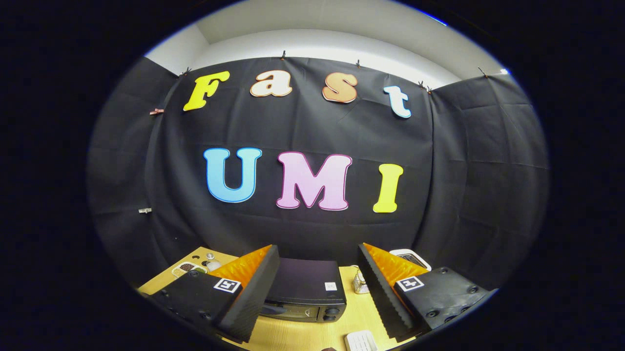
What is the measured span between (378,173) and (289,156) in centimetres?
50.4

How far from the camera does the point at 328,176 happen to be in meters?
0.834

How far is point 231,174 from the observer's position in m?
0.788

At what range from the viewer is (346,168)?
841 millimetres

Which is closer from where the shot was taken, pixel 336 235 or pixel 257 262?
pixel 257 262

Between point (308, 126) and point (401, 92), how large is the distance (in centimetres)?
76.5

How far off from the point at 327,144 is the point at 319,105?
276mm

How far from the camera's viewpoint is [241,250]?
2.652 feet

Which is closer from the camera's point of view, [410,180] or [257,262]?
[257,262]

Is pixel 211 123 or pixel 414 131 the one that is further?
pixel 414 131

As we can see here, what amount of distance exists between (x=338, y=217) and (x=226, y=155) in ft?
2.403

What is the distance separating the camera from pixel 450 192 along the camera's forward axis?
0.786 metres

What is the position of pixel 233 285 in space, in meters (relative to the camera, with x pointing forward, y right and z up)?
(0.062, -0.047, -0.067)

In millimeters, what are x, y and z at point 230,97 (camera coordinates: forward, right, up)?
(750, -540, 601)

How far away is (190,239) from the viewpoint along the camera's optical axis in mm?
759

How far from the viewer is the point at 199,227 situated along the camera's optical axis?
0.770 meters

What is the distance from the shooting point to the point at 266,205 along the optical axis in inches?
32.05
